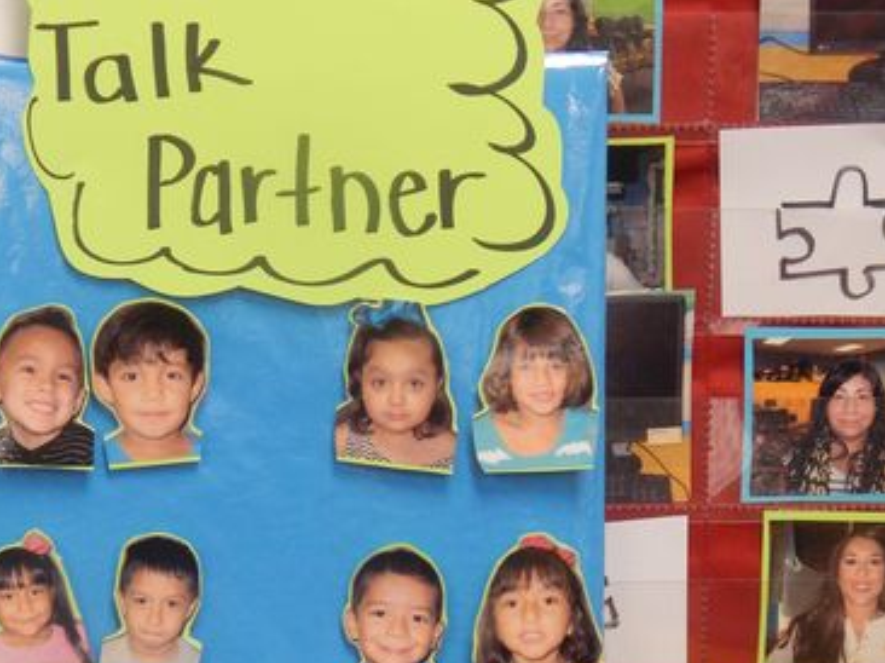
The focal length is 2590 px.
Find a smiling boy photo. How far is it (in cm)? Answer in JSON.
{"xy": [151, 383], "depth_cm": 145.8}
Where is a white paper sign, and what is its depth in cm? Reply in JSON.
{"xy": [646, 601], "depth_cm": 154.1}
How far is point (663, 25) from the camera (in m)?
1.502
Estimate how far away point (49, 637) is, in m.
1.467
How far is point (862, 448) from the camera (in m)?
1.524
